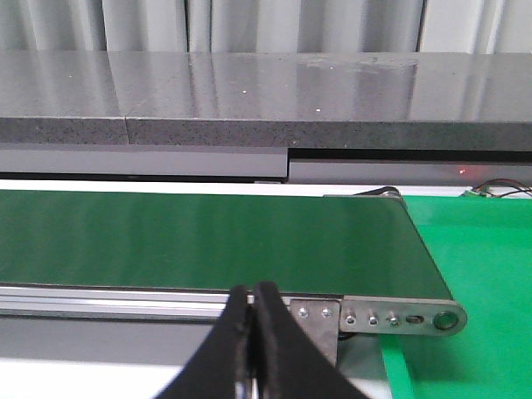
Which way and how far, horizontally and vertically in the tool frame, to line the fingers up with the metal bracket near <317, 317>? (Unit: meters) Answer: Right 0.043 m, down 0.109 m
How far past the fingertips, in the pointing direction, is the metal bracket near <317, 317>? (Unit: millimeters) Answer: 153 mm
